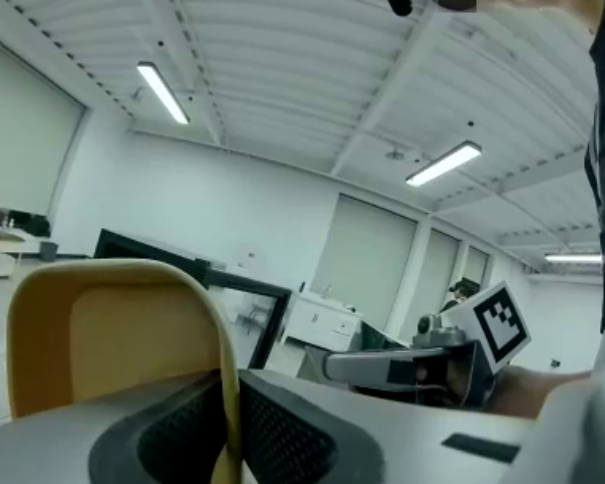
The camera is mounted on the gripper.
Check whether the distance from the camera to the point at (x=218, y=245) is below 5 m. yes
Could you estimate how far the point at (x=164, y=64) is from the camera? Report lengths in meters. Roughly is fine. Roughly 2.1 m.
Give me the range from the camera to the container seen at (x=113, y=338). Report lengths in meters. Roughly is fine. 0.1 m or so.
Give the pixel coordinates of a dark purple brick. This photo doesn't show any dark purple brick.
